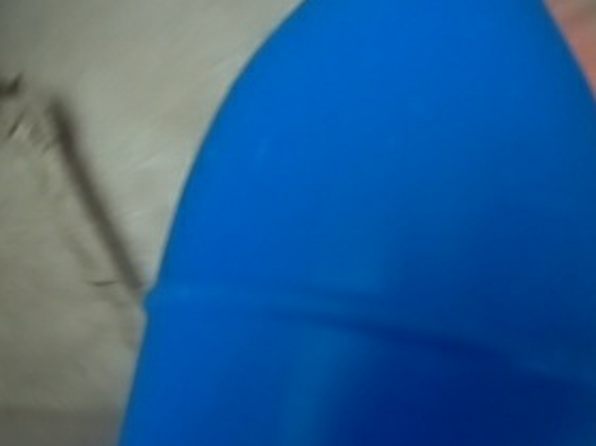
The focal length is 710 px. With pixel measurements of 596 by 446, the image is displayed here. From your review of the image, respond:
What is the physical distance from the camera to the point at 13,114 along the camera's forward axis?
0.377ft

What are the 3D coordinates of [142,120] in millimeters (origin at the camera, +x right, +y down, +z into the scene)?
(-26, -17, 116)

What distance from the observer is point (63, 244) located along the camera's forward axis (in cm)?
11.5

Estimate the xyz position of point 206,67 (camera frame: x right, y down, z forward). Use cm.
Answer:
(-1.5, -2.5, 11.6)

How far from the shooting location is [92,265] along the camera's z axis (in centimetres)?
11.5

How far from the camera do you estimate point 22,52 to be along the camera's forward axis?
0.115 metres

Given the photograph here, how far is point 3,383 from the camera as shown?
11.5 centimetres

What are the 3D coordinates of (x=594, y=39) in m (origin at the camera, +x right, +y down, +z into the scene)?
(0.049, -0.030, 0.118)

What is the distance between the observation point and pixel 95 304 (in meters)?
0.115

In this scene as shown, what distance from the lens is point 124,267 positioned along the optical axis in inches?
4.54

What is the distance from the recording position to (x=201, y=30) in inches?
4.57

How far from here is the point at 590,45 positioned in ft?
0.386
